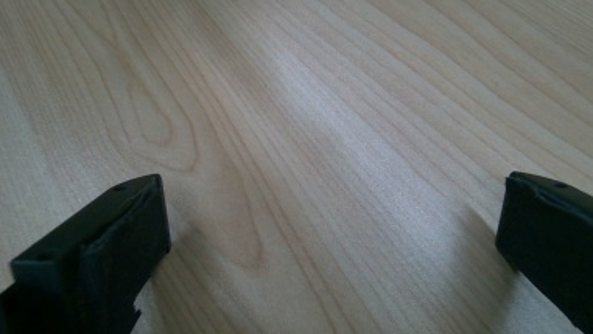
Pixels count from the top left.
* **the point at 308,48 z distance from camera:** 5.0 in.
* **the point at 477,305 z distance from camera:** 3.5 in.
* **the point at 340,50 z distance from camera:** 5.0 in.
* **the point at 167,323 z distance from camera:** 3.4 in.
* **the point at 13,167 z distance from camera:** 4.2 in.
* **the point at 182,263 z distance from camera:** 3.7 in.
